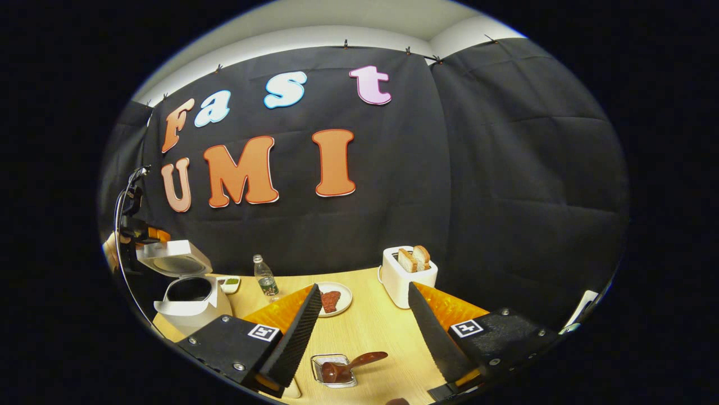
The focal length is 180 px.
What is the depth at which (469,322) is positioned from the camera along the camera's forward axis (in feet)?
0.21

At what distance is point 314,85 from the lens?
0.61m

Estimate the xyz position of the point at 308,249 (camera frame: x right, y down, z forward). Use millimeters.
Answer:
(-228, 210, 738)

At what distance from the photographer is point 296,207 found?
701mm

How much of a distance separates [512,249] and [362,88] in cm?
100.9

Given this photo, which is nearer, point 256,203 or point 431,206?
point 256,203

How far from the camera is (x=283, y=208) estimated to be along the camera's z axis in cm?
69.3

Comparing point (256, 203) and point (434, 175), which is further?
point (434, 175)

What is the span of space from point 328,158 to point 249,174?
0.35 meters

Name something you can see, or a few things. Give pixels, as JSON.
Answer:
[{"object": "chopstick holder", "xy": [317, 360]}, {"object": "wooden spoon", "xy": [360, 360]}, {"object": "rice cooker", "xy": [191, 306]}]

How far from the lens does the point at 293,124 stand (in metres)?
0.64

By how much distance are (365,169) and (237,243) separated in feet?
2.29

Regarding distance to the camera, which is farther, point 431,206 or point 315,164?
point 431,206

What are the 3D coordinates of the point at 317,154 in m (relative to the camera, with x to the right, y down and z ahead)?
(-0.172, -0.237, 0.679)

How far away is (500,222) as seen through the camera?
558 mm

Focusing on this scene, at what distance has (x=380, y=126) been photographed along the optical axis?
705 mm

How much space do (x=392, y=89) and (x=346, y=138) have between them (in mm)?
384

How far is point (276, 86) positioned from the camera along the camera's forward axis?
577 mm
